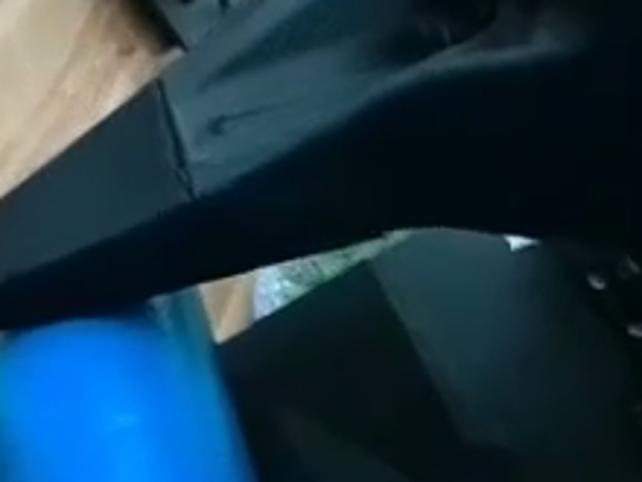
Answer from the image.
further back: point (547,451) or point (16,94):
Point (16,94)
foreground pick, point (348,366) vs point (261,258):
Point (261,258)
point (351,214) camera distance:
96 millimeters
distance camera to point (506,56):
83 millimeters
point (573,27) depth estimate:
80 millimeters
